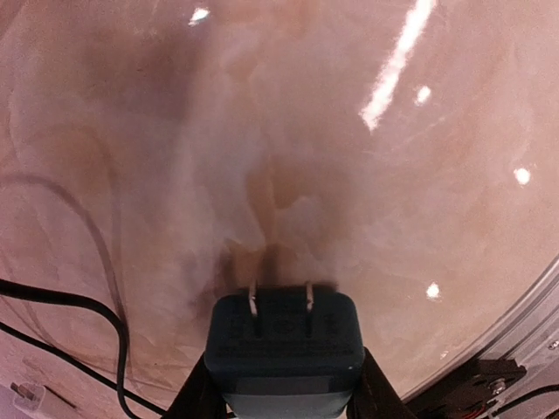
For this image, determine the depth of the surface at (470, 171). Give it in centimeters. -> Depth: 7.0 cm.
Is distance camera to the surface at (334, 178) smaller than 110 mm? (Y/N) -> Y
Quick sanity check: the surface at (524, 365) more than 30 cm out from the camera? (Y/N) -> N
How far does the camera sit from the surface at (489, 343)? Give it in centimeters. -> Estimated at 12.2 cm.
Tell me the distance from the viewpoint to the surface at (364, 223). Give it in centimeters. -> Somewhere near 7.8 cm.
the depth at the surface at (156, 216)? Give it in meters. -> 0.076 m, roughly.
